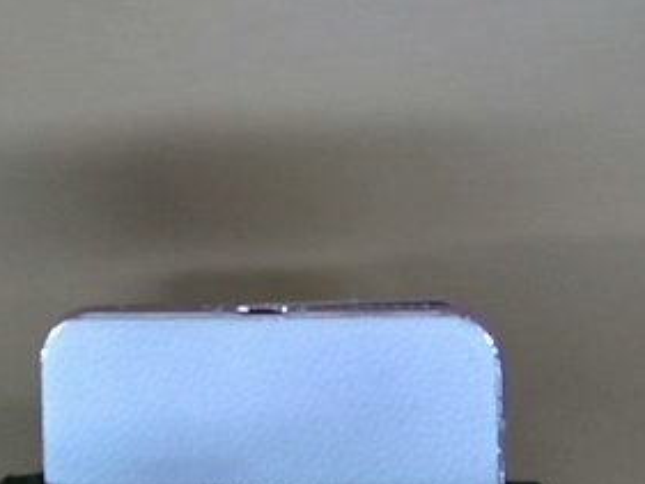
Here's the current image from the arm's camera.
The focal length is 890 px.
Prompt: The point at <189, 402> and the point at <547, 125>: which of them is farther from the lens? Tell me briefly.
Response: The point at <547, 125>.

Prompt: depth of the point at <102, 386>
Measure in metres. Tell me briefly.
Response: Roughly 0.142 meters from the viewpoint.

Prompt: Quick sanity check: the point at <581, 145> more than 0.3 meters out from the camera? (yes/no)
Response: No

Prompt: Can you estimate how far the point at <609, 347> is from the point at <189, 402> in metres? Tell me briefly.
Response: ~0.129 meters

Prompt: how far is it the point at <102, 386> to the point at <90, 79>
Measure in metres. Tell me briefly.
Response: About 0.096 meters apart.

